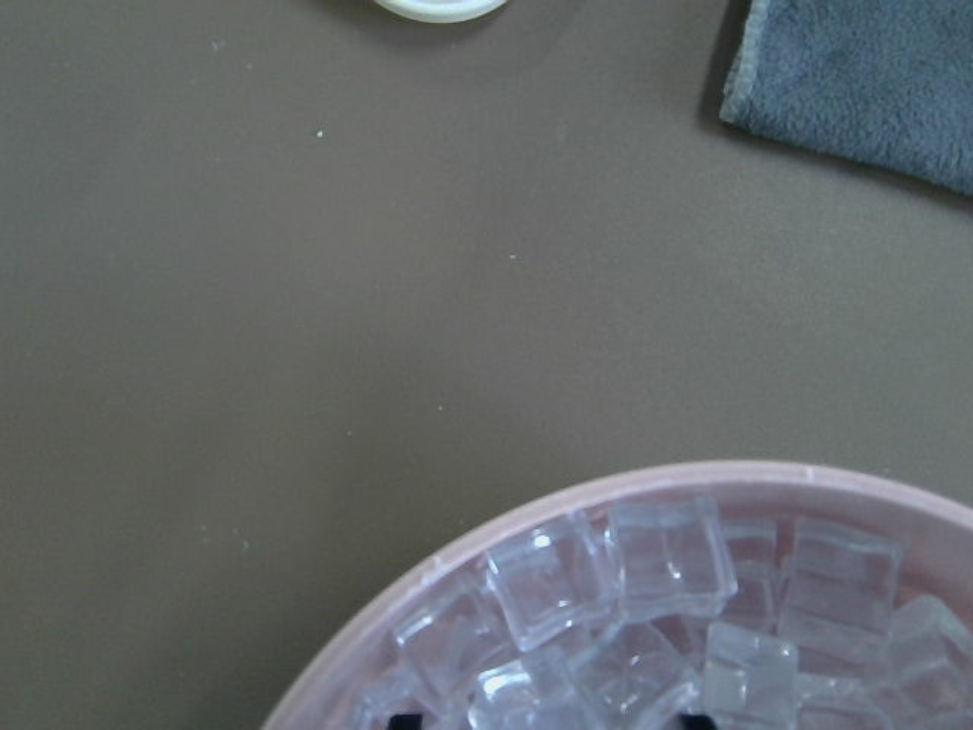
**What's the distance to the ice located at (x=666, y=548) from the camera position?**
16.6 centimetres

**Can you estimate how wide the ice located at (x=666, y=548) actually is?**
2.8 centimetres

